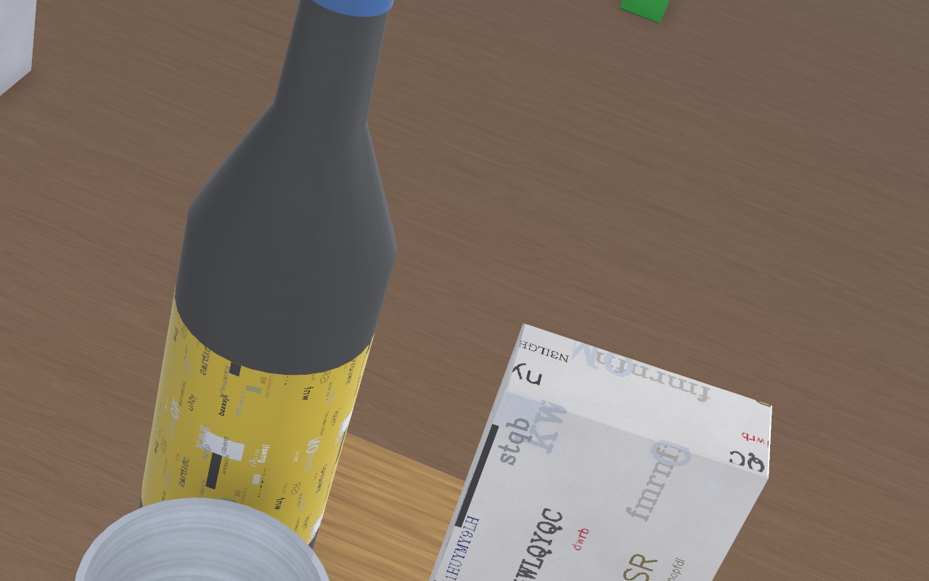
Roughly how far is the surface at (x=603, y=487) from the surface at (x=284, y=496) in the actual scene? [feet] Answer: 0.4 feet
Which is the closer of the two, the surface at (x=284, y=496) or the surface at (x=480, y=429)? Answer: The surface at (x=284, y=496)
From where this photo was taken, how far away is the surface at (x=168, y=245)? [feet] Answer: 6.8 feet
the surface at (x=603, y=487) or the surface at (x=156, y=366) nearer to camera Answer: The surface at (x=603, y=487)
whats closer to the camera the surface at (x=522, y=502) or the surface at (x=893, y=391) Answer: The surface at (x=522, y=502)
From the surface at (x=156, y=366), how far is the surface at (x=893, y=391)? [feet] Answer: 3.6 feet
